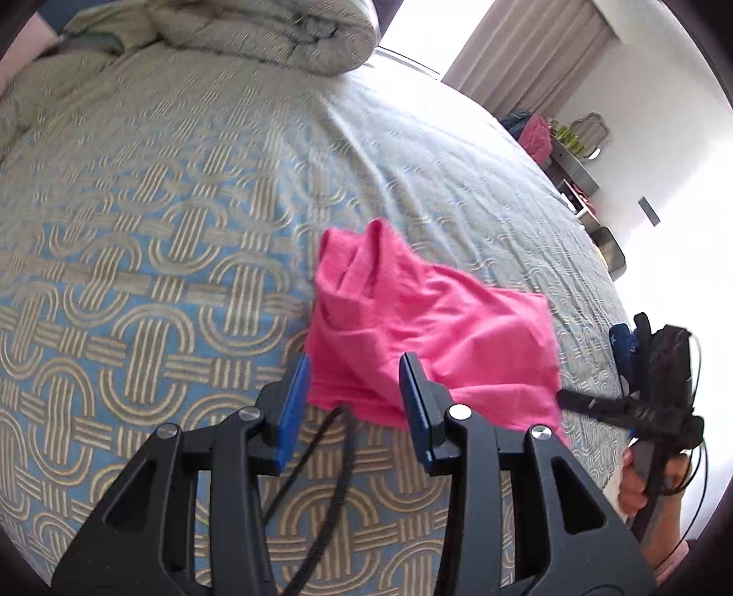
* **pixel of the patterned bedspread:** (138, 256)
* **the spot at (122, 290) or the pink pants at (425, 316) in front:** spot at (122, 290)
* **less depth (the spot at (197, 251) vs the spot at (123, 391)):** spot at (123, 391)
